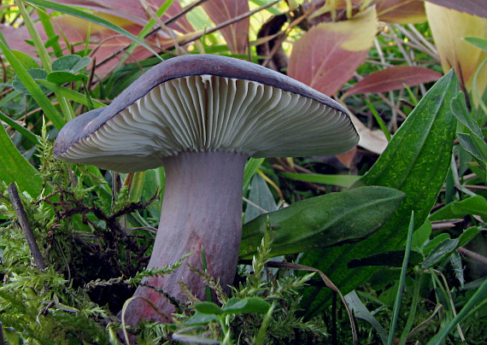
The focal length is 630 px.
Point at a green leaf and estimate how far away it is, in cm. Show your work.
Location: (399, 172)
Endpoints: (312, 314), (457, 80)
Size in pixels = sqrt((457 - 312)^2 + (314 - 80)^2) = 275 px
Physical size: about 7.2 cm
Depth = focal length * physical size / size in pixels = 630 * 7.2 / 275 = 16.5 cm
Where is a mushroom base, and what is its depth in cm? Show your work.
Location: (195, 230)
Endpoints: (159, 320), (224, 151)
Size in pixels = sqrt((224 - 159)^2 + (320 - 151)^2) = 181 px
Physical size: about 4.9 cm
Depth = focal length * physical size / size in pixels = 630 * 4.9 / 181 = 17.1 cm
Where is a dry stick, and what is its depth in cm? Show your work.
Location: (26, 225)
Endpoints: (10, 184), (42, 268)
Size in pixels = sqrt((42 - 10)^2 + (268 - 184)^2) = 90 px
Physical size: about 2.2 cm
Depth = focal length * physical size / size in pixels = 630 * 2.2 / 90 = 15.4 cm
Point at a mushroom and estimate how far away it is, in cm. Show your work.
Location: (203, 154)
Endpoints: (126, 313), (288, 78)
Size in pixels = sqrt((288 - 126)^2 + (313 - 78)^2) = 285 px
Physical size: about 7.5 cm
Depth = focal length * physical size / size in pixels = 630 * 7.5 / 285 = 16.6 cm
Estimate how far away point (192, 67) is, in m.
0.14
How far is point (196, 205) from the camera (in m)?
0.17
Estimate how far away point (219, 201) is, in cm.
16.9
